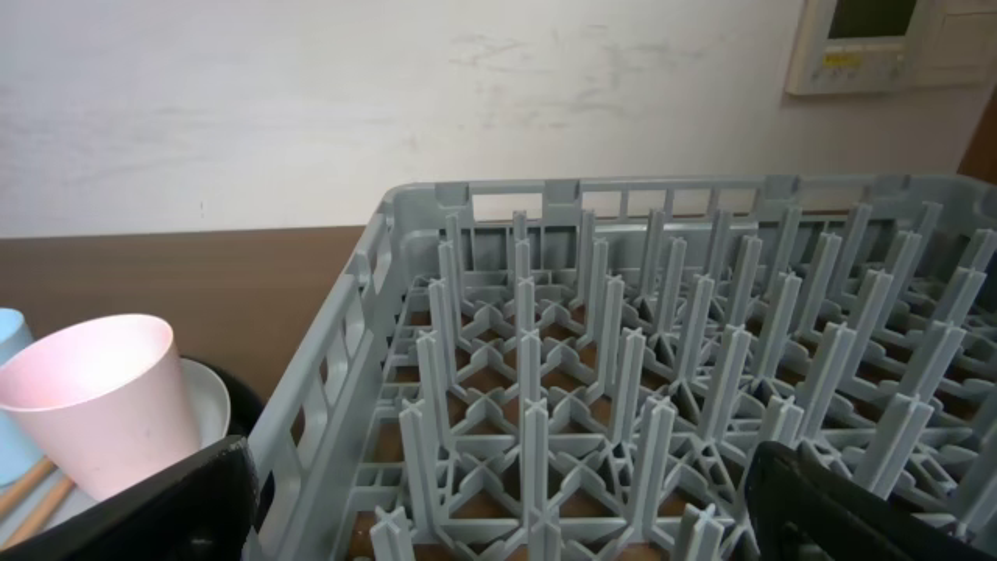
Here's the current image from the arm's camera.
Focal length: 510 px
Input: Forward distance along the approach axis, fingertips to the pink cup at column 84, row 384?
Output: 15.9 centimeters.
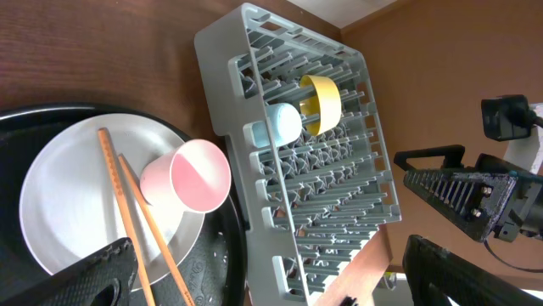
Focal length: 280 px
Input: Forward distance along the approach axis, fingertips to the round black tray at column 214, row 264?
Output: 20.2 centimeters.
